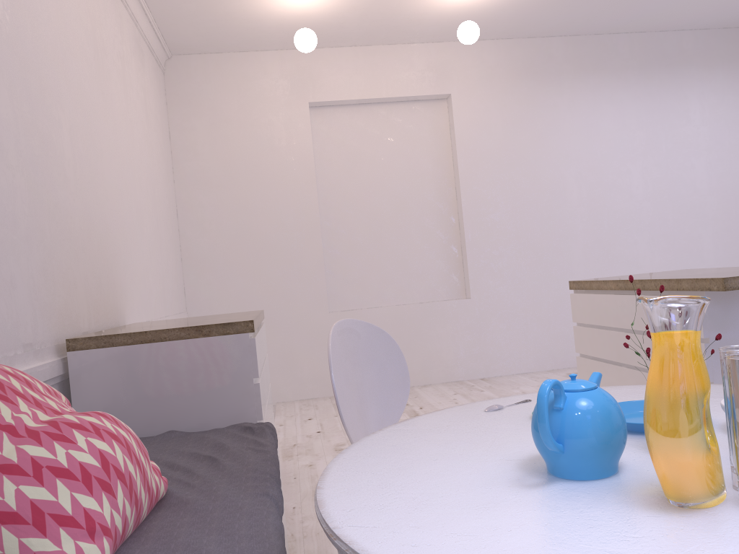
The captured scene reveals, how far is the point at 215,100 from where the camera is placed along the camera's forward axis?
5.27 metres

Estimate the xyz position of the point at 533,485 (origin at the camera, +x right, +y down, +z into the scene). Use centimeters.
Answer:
(24, 30, 93)

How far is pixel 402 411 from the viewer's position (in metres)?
1.94

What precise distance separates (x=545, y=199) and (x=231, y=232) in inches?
107

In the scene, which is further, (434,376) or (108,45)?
(434,376)

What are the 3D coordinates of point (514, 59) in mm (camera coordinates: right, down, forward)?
(1275, -1908, 5611)

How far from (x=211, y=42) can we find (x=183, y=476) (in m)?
4.20

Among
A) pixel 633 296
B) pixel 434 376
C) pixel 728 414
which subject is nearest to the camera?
pixel 728 414

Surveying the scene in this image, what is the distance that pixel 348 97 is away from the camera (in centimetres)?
542

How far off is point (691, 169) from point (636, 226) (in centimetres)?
75

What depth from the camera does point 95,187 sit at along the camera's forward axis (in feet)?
9.69

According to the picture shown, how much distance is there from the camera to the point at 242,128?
530 centimetres

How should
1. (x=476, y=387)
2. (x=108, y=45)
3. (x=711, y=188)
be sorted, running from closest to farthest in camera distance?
(x=108, y=45) → (x=476, y=387) → (x=711, y=188)

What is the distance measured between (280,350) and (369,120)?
2133 millimetres

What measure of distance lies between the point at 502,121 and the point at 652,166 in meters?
1.44

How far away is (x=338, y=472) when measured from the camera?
3.55ft

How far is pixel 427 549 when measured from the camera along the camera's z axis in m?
0.75

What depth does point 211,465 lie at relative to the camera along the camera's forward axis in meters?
1.75

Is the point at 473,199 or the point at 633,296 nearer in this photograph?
the point at 633,296

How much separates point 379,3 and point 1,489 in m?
4.35

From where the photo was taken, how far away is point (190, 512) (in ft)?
4.57

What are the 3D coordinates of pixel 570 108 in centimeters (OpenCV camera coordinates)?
(178, -149, 567)

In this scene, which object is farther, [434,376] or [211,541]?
[434,376]
